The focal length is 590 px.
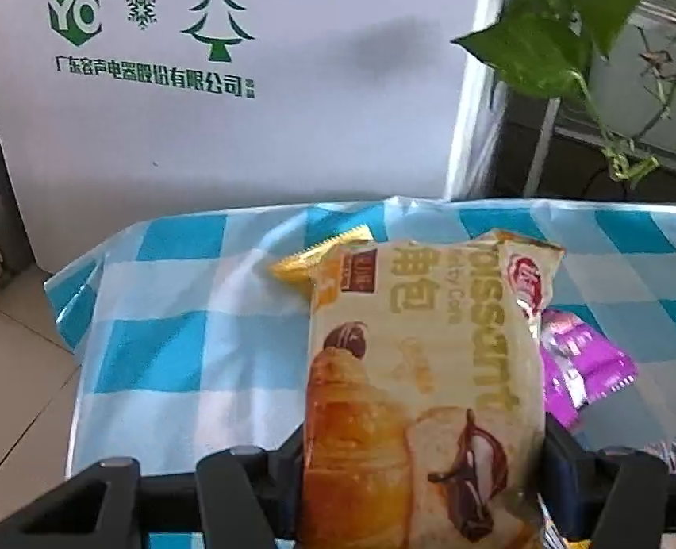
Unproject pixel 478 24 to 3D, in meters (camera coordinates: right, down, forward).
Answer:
(0.082, -0.154, 0.333)

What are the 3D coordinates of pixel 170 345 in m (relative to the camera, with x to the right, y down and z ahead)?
(-0.088, 0.036, 0.301)

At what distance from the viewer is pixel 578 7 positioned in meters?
0.31

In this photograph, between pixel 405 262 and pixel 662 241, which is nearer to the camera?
pixel 405 262

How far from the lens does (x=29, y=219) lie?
65.8cm

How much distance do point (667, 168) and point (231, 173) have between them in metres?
0.47

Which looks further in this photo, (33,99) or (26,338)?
(26,338)

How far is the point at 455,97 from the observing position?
0.36 m

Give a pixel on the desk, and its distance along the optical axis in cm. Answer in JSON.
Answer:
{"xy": [188, 355], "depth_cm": 29.6}

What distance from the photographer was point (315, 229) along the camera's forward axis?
0.39 metres

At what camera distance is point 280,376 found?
28.8 centimetres

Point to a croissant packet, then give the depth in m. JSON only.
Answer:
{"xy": [418, 402], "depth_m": 0.116}

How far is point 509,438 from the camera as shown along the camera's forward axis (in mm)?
110

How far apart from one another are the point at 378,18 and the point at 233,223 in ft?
0.54

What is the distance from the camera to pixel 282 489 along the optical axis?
102 mm

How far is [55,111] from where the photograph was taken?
522 millimetres

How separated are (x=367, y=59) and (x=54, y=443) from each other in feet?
1.63

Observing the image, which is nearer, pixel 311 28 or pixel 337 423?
pixel 337 423

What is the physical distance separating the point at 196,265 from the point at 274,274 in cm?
5.2
